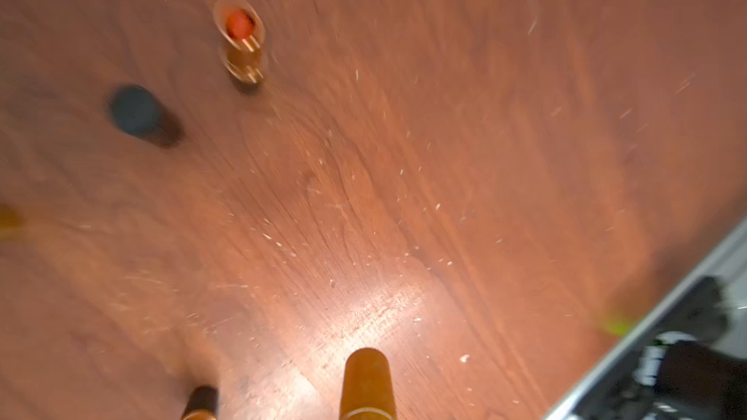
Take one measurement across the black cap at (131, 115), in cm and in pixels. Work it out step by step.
Actual size ≈ 2.0 cm
Opposite edges: (118, 128), (152, 95)
Apparent size = √((152 − 118)² + (128 − 95)²) = 47 px
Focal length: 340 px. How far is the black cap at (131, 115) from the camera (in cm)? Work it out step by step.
Distance from the camera = focal length × actual size / apparent size = 340 × 2.0 / 47 = 14.5 cm
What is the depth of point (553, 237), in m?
0.29
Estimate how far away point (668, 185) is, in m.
0.32
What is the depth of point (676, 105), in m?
0.31
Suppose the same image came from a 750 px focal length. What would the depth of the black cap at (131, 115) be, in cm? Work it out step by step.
Distance from the camera = focal length × actual size / apparent size = 750 × 2.0 / 47 = 31.9 cm
